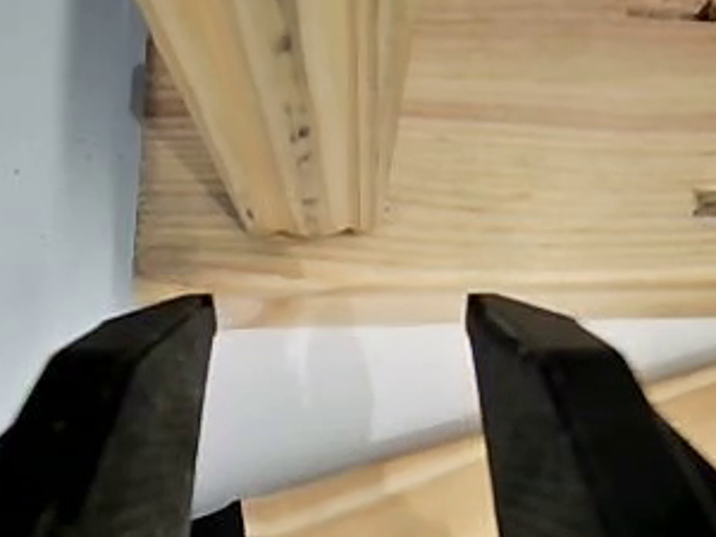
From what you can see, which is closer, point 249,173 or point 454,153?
point 249,173

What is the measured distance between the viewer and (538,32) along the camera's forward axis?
24.1 centimetres

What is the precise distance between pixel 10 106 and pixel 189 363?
18.8 centimetres

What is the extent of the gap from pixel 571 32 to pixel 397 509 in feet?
0.542

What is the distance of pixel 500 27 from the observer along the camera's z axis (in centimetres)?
24.1

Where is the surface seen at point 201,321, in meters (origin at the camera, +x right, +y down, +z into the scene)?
(-0.021, 0.007, 0.098)

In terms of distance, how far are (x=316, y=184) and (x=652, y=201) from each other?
107 millimetres

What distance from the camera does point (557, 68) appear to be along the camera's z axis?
0.235 m

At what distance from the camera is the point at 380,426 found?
0.663 ft

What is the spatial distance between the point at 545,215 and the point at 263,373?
93mm

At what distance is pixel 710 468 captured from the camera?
64 mm

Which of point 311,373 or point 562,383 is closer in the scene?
point 562,383

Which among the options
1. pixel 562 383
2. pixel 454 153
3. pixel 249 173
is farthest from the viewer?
pixel 454 153

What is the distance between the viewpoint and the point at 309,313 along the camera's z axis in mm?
205

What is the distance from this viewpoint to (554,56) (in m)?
0.237

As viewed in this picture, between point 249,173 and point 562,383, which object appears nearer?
point 562,383

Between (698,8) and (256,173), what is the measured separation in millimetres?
181

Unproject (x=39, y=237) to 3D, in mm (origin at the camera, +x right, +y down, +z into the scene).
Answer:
(-96, -9, 221)

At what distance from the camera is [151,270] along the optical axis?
0.190 meters

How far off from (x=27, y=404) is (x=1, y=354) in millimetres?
150

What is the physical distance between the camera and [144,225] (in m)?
0.195

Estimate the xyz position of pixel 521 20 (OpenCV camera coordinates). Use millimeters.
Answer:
(55, -84, 243)

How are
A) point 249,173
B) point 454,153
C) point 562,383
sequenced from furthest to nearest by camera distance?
point 454,153, point 249,173, point 562,383
